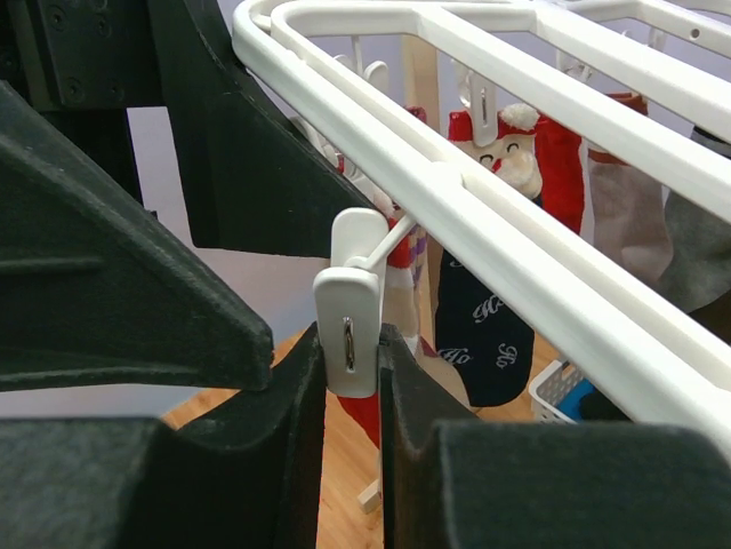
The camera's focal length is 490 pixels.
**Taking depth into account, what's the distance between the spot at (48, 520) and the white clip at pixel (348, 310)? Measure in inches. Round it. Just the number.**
4

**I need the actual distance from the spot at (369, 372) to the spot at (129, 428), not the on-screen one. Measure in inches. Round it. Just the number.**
4

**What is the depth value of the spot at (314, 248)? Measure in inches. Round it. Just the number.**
6

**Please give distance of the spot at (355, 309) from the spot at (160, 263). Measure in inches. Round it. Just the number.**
2

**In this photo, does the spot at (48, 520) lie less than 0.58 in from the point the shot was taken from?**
No.

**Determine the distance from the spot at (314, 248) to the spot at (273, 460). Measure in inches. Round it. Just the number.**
4

